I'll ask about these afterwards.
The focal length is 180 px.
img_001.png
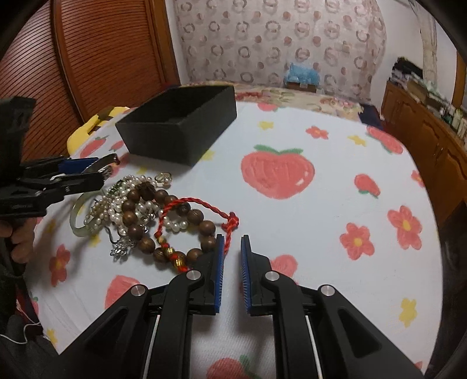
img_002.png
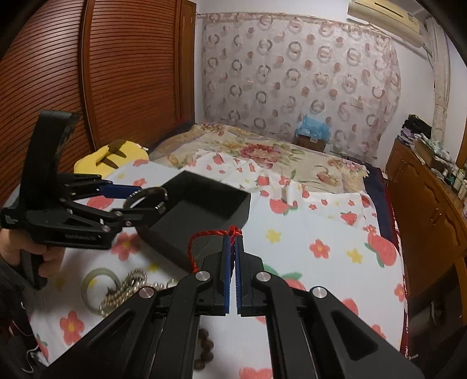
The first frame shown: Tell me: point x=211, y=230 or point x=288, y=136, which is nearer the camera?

point x=211, y=230

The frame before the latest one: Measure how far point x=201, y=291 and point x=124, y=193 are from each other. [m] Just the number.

0.147

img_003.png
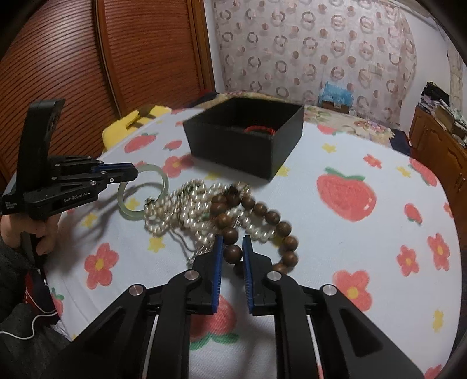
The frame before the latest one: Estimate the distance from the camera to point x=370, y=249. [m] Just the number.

0.236

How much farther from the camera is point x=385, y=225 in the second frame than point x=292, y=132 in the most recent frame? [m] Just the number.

0.416

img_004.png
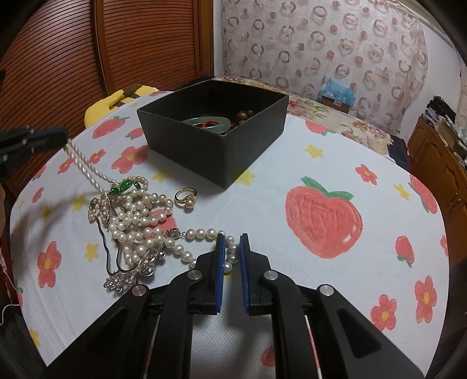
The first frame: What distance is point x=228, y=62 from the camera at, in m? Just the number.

1.643

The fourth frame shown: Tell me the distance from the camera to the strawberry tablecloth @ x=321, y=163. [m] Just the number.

0.189

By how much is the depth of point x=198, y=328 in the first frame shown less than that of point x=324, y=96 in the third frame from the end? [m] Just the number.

1.410

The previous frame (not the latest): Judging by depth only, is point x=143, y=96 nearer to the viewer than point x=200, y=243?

No

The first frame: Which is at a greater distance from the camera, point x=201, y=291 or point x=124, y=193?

point x=124, y=193

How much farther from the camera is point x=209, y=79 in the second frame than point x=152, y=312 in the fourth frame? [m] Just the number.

1.817

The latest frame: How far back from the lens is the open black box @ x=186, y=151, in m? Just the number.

0.159

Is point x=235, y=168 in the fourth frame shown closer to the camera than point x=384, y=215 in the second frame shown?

Yes

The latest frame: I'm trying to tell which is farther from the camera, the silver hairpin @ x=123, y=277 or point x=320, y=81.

point x=320, y=81

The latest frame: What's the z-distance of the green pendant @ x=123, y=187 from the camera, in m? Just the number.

0.145

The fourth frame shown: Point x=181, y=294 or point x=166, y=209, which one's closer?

point x=181, y=294

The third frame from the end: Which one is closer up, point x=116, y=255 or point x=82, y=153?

point x=116, y=255

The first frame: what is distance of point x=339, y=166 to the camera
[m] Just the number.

0.180

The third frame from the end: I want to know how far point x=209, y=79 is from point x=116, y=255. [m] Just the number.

2.264

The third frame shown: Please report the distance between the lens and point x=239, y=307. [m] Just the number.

0.115

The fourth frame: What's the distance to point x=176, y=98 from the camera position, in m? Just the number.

0.201

